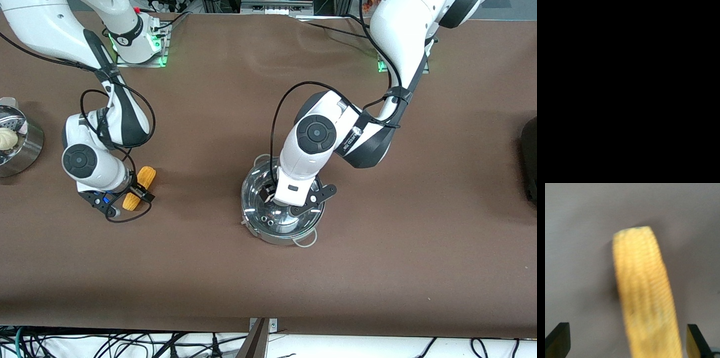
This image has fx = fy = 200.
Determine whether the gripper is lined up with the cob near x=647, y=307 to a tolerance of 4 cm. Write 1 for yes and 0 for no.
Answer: 1
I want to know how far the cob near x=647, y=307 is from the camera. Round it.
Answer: approx. 18 cm
